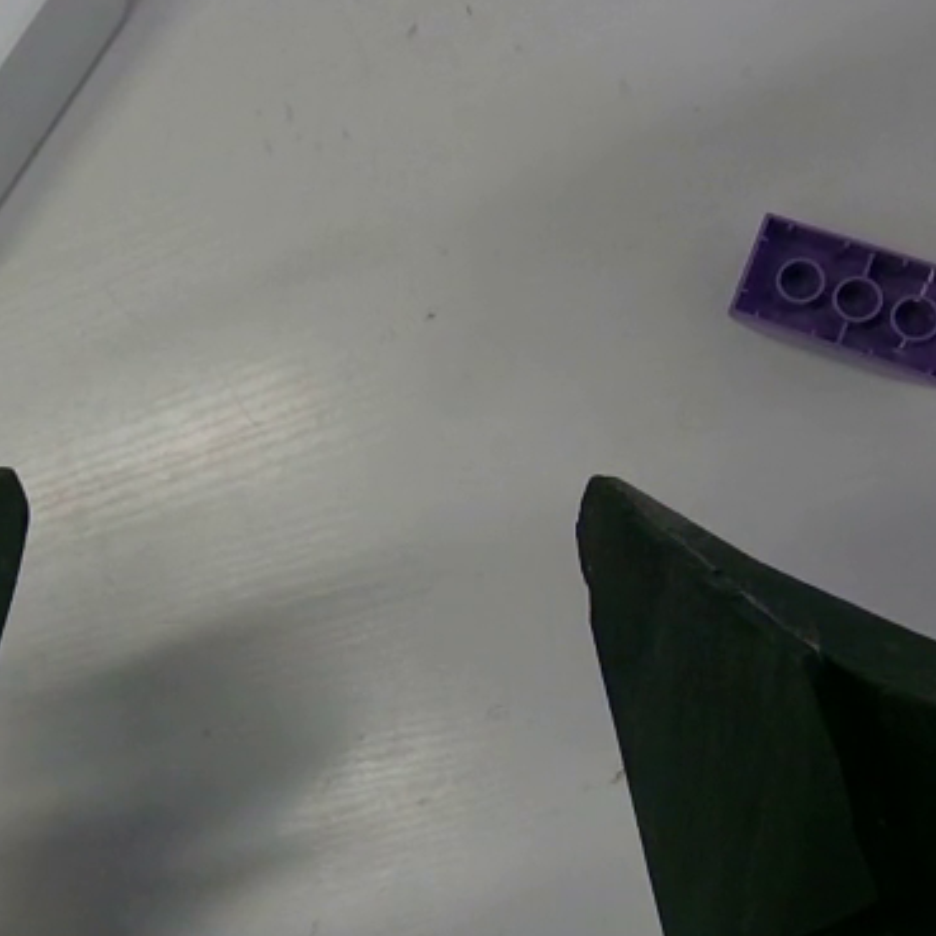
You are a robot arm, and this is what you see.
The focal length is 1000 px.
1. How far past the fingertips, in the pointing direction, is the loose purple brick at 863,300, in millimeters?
120
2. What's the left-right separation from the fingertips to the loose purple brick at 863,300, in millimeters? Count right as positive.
158
